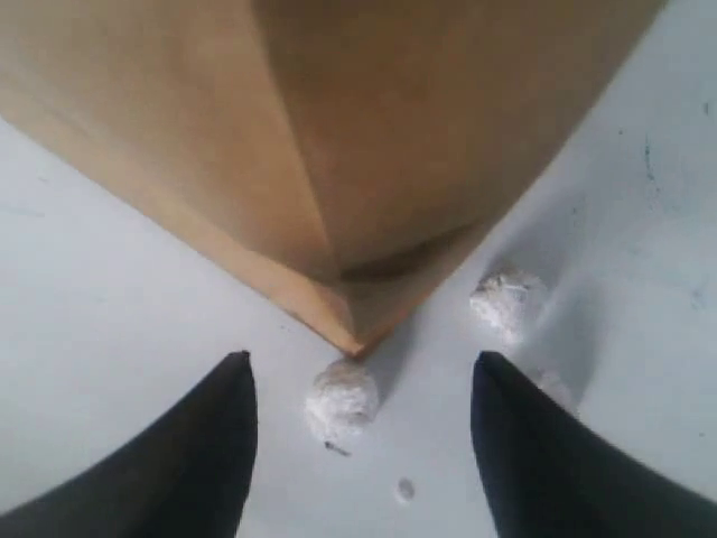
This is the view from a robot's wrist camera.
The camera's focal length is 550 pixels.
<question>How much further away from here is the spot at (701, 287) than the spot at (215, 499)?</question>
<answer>6.5 cm</answer>
